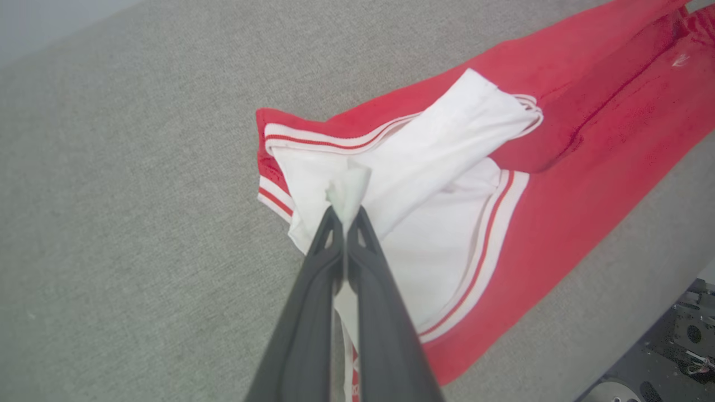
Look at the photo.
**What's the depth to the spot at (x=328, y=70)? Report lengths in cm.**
Looks like 22.2 centimetres.

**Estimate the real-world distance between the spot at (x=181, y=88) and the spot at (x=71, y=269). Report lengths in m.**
Approximately 0.153 metres.

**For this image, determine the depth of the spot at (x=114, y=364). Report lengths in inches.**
Approximately 6.2 inches.

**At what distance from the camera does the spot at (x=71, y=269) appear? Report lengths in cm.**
I'd estimate 17.3 centimetres.

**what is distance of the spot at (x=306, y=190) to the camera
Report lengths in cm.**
17.4 centimetres or so.

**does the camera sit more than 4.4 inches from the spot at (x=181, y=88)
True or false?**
true

